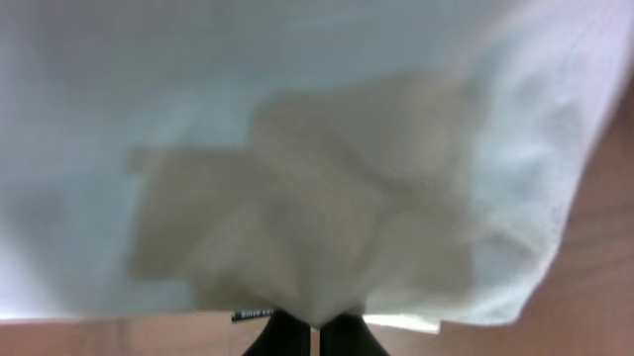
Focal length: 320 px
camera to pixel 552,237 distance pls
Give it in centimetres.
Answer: 11.4 cm
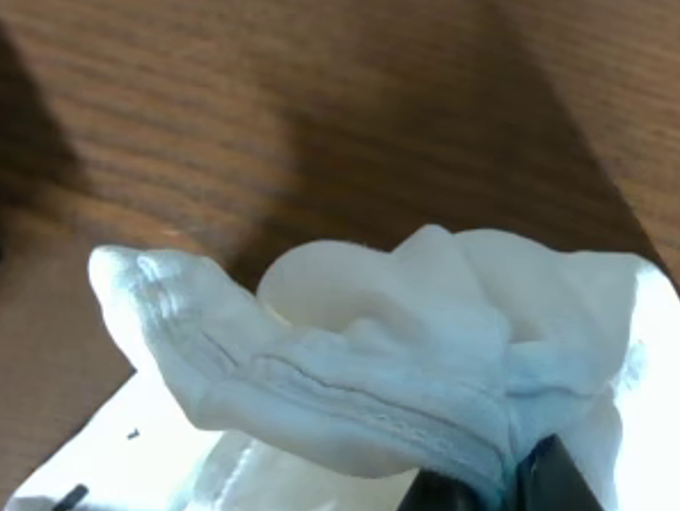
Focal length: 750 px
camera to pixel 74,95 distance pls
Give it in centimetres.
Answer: 30.7 cm
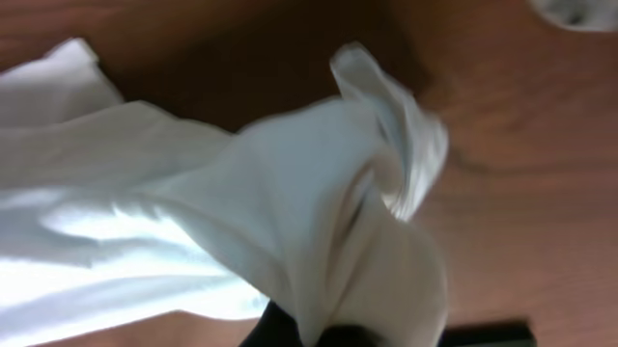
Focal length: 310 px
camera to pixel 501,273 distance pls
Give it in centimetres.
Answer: 30.6 cm
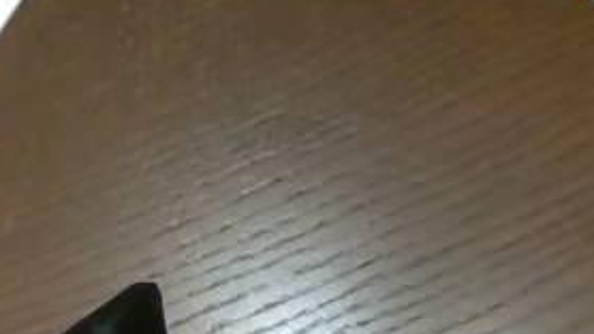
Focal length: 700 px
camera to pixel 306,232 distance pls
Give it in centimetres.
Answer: 20.3 cm
